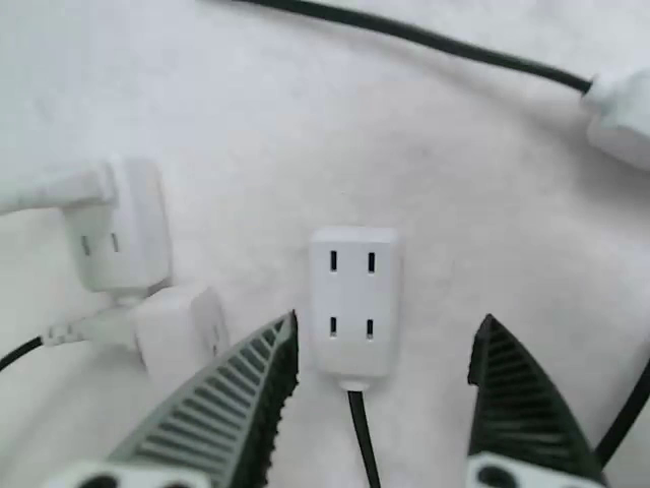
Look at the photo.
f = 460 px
Out of the surface at (399, 317) and the surface at (202, 456), which one is the farther away?

The surface at (399, 317) is deeper.

Out of the surface at (178, 408) and the white outlet socket at (354, 301), which one is the farther away?

The white outlet socket at (354, 301) is deeper.

I want to know how far the surface at (538, 166) is from the white outlet socket at (354, 301).

About 2.6 inches.

Work out how far the surface at (317, 345) is from the camera's viewpoint.

Maybe 5.7 inches.

how far away is the surface at (386, 245) from the camera in this shot

Maybe 5.3 inches.

How far does the camera sit from the surface at (536, 120)?

Maybe 5.1 inches.

In this photo, does the surface at (538, 166) lie less than 8 inches from the point the shot was taken from? (yes/no)

Yes.

